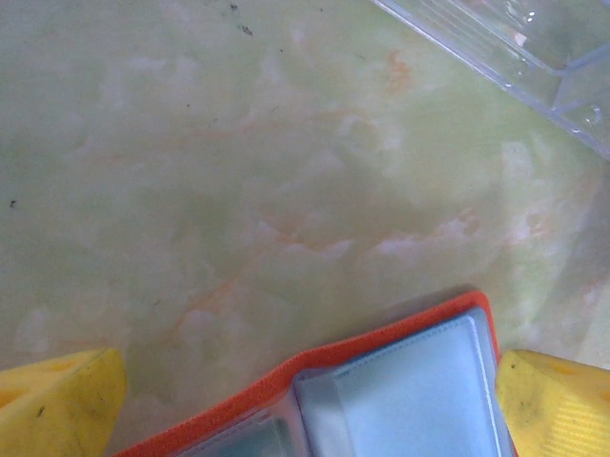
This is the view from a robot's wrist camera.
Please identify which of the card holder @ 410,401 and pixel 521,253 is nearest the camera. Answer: The card holder @ 410,401
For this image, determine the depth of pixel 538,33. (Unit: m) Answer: 0.140 metres
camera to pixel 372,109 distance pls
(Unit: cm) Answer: 12.2 centimetres
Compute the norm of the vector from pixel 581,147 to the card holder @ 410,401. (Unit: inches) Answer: 4.7 inches
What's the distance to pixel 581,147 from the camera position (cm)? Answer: 14.8 centimetres
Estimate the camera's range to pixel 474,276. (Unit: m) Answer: 0.135 metres
